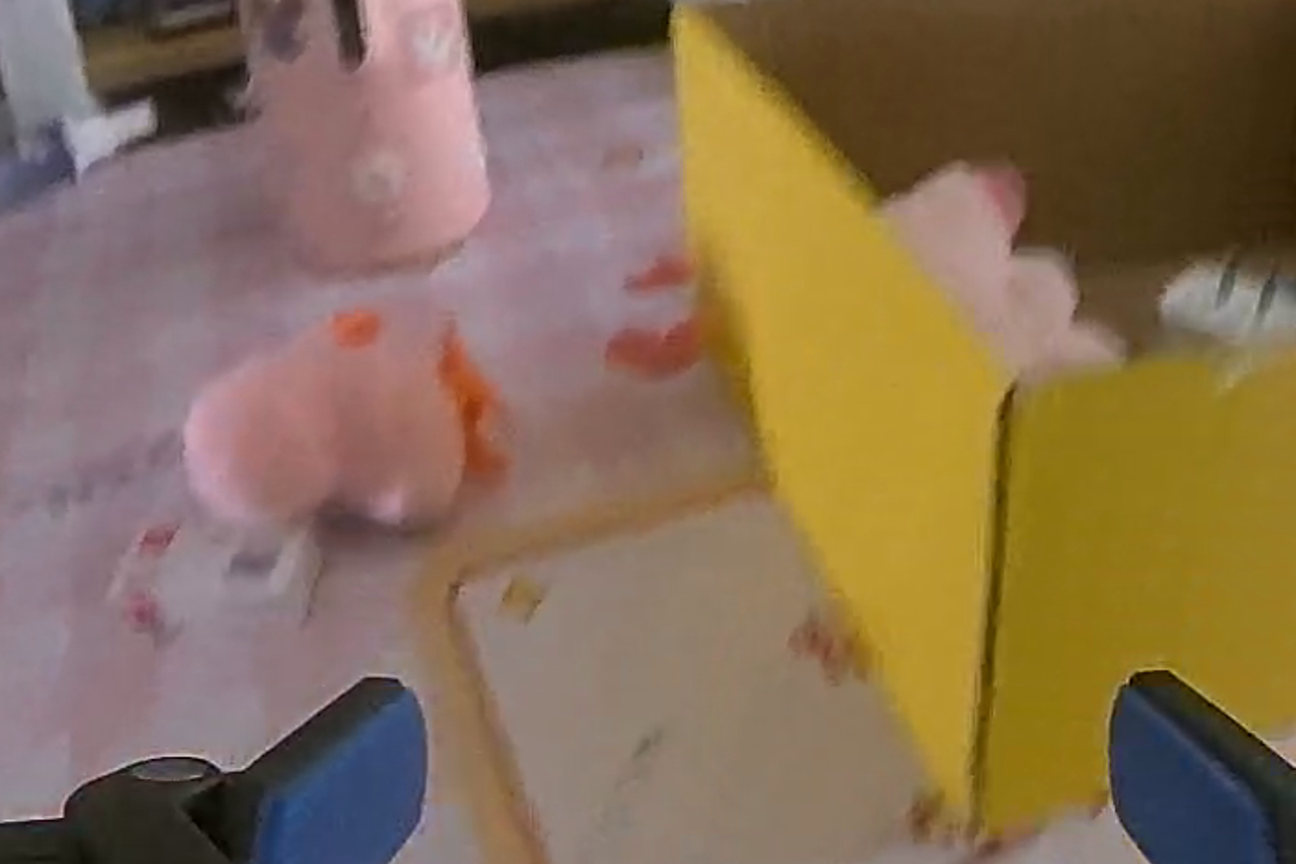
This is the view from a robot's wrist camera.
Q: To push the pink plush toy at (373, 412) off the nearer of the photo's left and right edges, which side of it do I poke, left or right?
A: right
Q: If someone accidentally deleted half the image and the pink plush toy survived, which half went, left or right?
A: right
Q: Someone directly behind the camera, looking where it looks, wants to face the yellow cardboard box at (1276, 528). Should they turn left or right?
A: right
